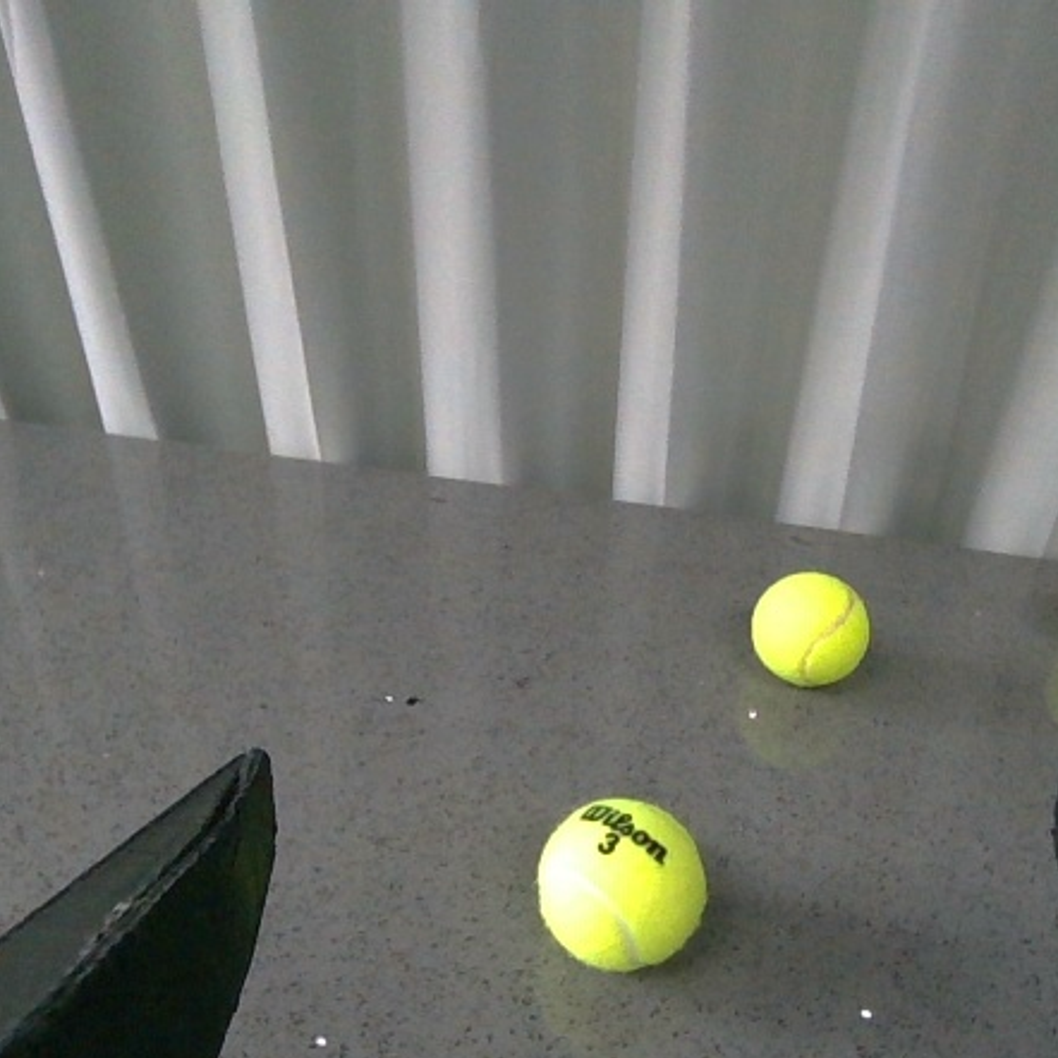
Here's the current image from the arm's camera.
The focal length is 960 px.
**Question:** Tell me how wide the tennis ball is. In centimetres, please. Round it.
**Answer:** 7 centimeters

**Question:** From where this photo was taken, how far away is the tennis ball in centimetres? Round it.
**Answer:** 36 centimeters

